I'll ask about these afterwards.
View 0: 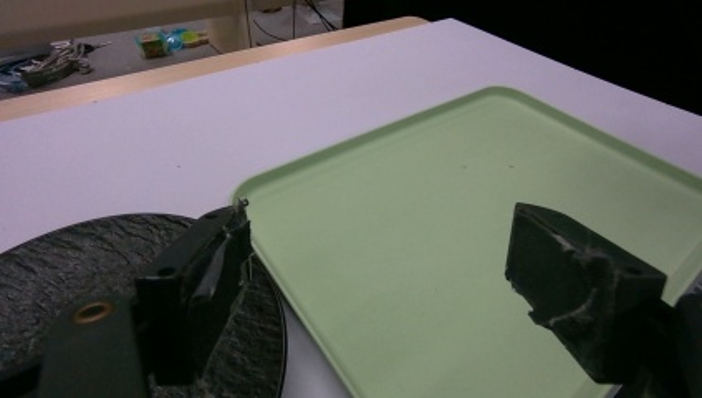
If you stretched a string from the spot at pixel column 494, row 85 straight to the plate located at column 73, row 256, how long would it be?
45.8 cm.
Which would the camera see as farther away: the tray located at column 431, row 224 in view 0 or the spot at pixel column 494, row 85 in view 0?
The spot at pixel column 494, row 85 in view 0.
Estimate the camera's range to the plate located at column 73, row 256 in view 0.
24.0 cm.
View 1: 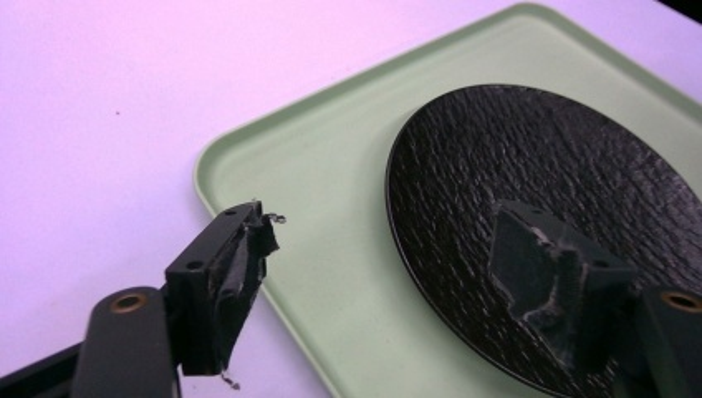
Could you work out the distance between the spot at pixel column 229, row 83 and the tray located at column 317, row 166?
10.1 cm.
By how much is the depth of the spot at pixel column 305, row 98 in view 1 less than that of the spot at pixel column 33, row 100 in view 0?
21.2 cm.
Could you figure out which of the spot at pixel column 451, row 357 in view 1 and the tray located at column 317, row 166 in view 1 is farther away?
The tray located at column 317, row 166 in view 1.
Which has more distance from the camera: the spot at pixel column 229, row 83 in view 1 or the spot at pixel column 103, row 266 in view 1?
The spot at pixel column 229, row 83 in view 1.
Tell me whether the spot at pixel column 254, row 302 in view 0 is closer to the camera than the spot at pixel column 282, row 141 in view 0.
Yep.
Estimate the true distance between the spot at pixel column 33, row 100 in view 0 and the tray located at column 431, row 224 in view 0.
53.5 cm.
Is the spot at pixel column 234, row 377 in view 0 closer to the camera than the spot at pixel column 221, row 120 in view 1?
Yep.
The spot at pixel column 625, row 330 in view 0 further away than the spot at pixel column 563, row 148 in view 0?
Nope.
